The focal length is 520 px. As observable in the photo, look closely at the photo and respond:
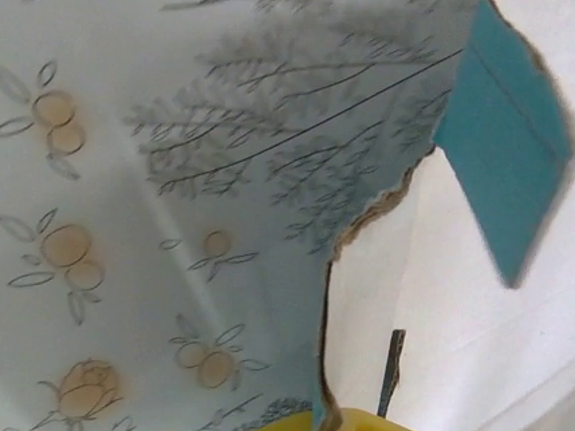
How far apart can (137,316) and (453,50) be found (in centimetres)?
14.2

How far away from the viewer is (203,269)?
0.165 metres

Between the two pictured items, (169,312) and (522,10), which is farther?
(522,10)

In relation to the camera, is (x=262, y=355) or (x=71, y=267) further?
(x=262, y=355)

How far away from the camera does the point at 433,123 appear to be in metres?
0.190

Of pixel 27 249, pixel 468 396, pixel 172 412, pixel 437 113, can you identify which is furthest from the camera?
pixel 468 396

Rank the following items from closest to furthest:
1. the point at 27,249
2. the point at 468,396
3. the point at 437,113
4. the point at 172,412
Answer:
the point at 27,249
the point at 172,412
the point at 437,113
the point at 468,396

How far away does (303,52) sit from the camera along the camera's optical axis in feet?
0.548

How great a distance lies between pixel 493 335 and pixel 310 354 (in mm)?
84

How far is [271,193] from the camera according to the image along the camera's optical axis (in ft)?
0.557

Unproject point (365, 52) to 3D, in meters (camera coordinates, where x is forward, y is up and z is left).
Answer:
(0.175, 0.054, -0.026)

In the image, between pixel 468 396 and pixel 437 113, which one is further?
pixel 468 396

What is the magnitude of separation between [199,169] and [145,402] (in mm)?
75

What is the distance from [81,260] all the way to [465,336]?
0.146m

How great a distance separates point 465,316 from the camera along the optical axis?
0.204m

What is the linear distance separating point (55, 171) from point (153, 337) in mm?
57

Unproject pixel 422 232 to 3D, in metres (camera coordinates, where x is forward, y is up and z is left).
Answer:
(0.188, -0.006, -0.049)

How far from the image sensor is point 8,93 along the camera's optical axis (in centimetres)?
13.9

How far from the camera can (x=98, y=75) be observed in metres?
0.146

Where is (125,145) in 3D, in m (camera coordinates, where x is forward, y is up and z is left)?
(0.151, 0.020, 0.046)

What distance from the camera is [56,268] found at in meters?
0.149

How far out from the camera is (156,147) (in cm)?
15.4

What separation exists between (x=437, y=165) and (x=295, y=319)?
0.075 meters
